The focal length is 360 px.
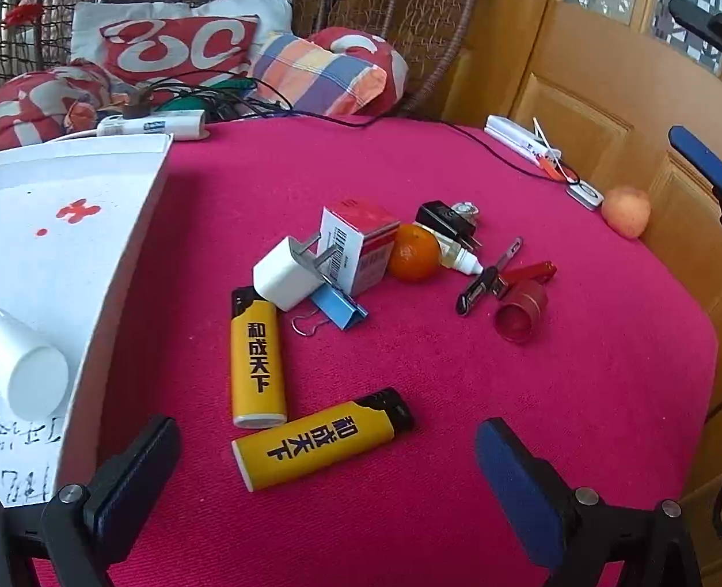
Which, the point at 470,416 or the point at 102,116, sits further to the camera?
the point at 102,116

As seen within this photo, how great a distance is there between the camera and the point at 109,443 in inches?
4.49

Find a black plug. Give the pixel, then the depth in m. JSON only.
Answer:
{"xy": [444, 220], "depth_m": 0.274}

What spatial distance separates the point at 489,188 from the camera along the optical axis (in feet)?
1.331

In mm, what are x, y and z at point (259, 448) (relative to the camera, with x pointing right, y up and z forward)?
(-39, -60, 125)

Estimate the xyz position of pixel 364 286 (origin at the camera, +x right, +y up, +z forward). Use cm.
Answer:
(0.2, 0.4, 21.7)

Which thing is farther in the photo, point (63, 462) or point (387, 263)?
point (387, 263)

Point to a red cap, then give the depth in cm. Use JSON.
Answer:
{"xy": [519, 312], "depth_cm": 21.7}

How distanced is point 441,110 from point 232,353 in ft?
2.659

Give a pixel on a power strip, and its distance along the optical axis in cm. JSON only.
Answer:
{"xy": [153, 122], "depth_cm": 30.1}

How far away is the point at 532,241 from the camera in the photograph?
335 millimetres

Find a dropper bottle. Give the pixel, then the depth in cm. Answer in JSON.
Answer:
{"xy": [458, 255], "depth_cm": 24.9}

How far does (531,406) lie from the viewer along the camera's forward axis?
0.186 m

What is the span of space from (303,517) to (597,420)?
0.198 meters

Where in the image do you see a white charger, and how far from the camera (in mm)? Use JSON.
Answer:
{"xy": [284, 275], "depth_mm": 176}

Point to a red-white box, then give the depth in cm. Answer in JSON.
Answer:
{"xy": [360, 240], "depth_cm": 18.3}

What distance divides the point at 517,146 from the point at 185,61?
0.710 m

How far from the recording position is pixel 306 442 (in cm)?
13.2

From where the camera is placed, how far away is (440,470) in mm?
147

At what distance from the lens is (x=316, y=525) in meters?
0.118

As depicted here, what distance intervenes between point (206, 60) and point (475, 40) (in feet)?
1.950

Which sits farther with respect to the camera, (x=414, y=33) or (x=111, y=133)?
(x=414, y=33)

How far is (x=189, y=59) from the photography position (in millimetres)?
595
